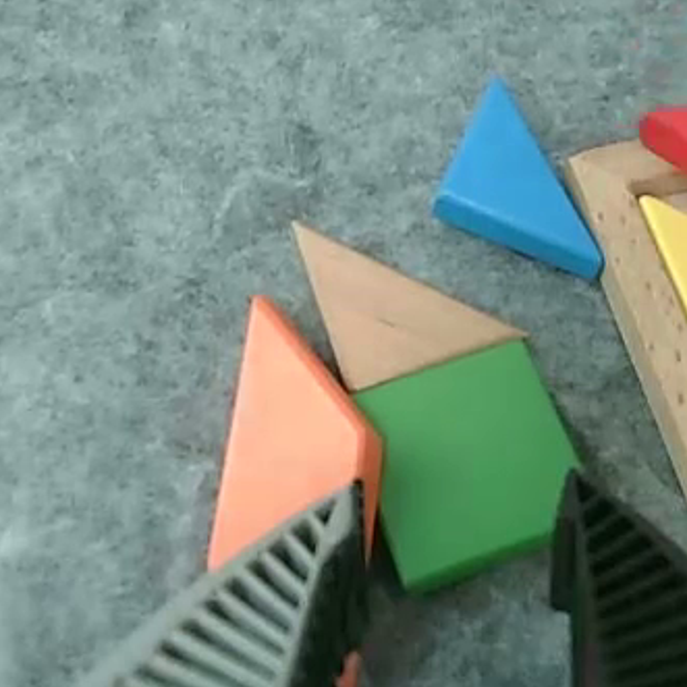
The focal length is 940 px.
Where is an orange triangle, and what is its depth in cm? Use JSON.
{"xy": [289, 428], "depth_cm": 15.0}
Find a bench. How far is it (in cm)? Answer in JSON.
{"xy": [19, 88], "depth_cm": 18.7}
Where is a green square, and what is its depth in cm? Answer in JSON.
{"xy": [463, 463], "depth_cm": 15.3}
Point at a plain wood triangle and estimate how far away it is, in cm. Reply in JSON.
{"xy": [393, 306], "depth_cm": 16.6}
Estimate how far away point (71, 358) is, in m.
0.167
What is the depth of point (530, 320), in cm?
17.6
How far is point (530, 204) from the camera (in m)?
0.174
